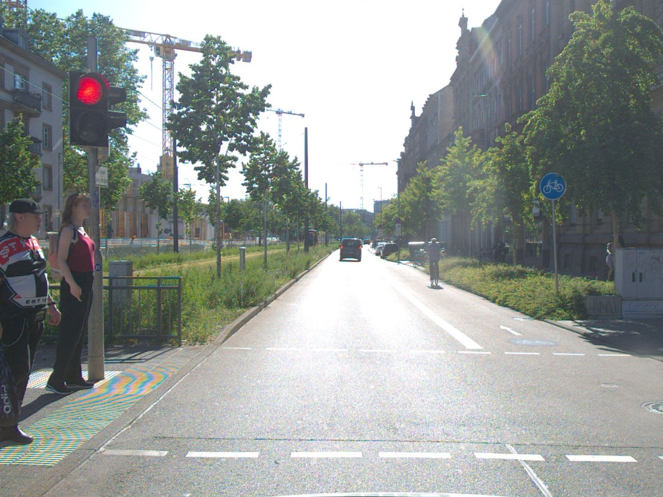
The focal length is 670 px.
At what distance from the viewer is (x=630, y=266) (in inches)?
565

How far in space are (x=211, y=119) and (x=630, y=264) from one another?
1022 centimetres

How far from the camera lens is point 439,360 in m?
8.99

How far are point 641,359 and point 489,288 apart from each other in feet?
36.9

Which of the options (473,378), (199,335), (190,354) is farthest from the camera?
(199,335)

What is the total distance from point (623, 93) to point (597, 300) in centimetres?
476

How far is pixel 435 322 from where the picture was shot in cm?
1336

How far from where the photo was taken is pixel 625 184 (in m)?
14.5

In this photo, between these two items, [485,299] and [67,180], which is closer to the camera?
[485,299]

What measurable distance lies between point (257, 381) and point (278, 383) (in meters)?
0.24

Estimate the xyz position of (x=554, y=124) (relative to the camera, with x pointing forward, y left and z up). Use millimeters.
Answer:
(16543, -5596, 2977)

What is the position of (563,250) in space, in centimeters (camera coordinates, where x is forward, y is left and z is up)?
(3302, -1161, -11)

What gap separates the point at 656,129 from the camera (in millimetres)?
15900

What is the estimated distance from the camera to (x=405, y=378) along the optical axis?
7.63m

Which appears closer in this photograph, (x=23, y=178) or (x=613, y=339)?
(x=613, y=339)

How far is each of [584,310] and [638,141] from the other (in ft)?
12.8

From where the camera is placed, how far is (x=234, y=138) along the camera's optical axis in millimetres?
16657

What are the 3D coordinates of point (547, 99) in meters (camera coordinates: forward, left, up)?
(17.36, -5.69, 3.75)

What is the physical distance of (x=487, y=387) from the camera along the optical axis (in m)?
7.29

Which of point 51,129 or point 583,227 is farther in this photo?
point 51,129

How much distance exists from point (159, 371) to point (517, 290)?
12502 mm

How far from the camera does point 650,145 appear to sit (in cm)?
1435

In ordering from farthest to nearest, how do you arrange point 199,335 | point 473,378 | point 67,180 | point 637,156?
1. point 67,180
2. point 637,156
3. point 199,335
4. point 473,378
